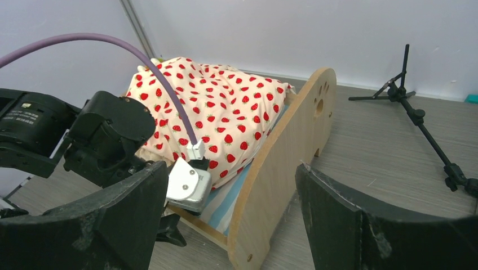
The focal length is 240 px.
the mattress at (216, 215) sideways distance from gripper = Left by 1.2 inches
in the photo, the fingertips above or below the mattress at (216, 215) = Above
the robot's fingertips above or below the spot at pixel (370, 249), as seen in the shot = Above
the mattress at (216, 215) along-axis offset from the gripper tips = 3.5 inches
